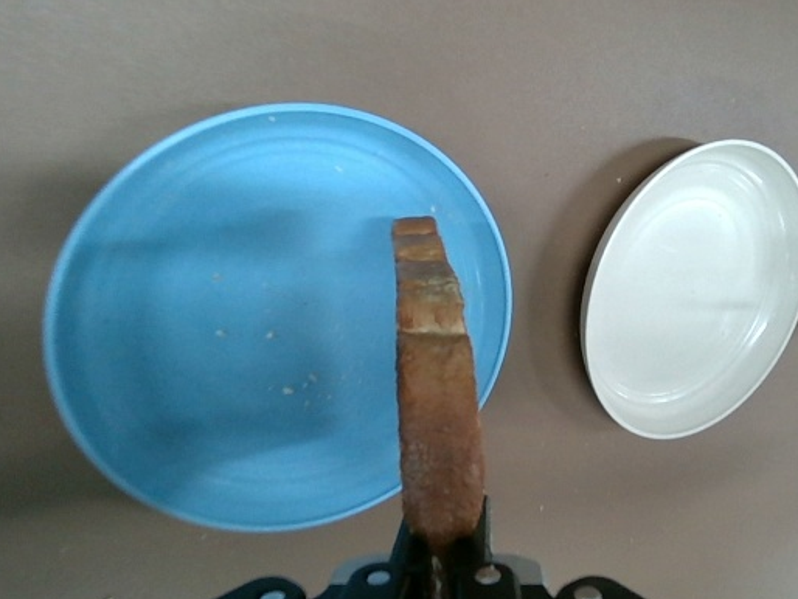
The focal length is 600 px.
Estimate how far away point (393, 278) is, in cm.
29.6
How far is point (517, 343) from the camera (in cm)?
35.9
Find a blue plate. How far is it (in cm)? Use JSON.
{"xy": [222, 304], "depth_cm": 26.3}
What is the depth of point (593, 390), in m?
0.373
